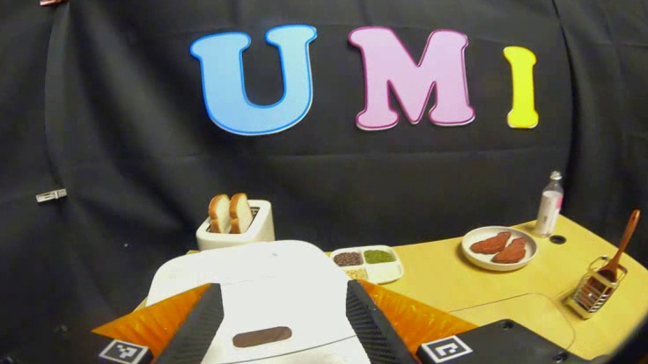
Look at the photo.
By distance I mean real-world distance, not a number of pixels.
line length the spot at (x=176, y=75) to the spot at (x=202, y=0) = 24.4 centimetres
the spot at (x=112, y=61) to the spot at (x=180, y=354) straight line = 83.1 centimetres
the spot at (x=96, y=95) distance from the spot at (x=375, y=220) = 89.3 centimetres
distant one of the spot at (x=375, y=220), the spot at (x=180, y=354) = The spot at (x=375, y=220)
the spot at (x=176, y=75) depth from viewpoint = 59.3 centimetres
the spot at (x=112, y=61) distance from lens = 54.2 centimetres
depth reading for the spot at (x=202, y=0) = 53.1 centimetres
